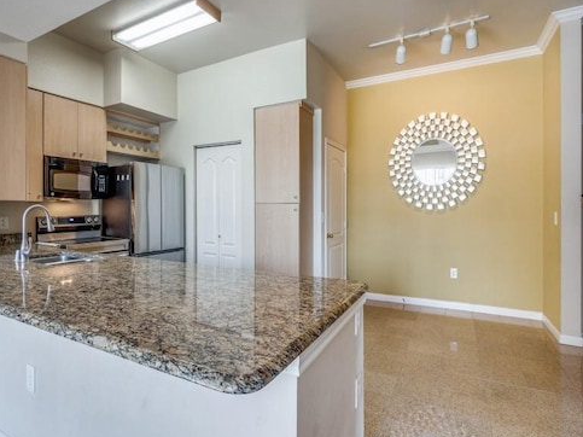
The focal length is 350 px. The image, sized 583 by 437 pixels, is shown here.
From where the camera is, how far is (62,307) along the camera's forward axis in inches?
45.2

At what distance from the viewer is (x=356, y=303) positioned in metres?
1.48

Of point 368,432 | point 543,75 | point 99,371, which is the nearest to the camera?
point 99,371

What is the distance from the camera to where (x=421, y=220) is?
14.6 feet

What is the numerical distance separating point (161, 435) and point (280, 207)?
8.59 feet

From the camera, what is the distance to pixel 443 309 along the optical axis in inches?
169

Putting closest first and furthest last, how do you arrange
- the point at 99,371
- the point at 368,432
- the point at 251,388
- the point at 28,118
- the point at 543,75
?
the point at 251,388 → the point at 99,371 → the point at 368,432 → the point at 28,118 → the point at 543,75

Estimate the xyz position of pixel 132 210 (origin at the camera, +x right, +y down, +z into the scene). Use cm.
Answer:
(-168, -8, 352)

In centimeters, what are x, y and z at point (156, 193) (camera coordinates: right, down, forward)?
(-151, -27, 376)

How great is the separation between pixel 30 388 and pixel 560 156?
13.7 feet

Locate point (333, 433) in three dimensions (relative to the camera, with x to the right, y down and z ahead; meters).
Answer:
(0.14, 0.74, 1.20)

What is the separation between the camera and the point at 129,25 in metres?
3.03

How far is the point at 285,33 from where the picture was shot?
333 cm

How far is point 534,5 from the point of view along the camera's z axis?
10.1 feet

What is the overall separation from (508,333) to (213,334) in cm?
355

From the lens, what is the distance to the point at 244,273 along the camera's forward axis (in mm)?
1823

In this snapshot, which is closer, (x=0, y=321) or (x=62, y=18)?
(x=0, y=321)

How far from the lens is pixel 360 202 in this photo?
478 cm

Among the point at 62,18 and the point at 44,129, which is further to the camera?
the point at 44,129

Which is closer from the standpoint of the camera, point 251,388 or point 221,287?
point 251,388

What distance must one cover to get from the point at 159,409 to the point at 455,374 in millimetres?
2307

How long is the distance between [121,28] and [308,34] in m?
1.75

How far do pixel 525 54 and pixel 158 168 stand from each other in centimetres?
418
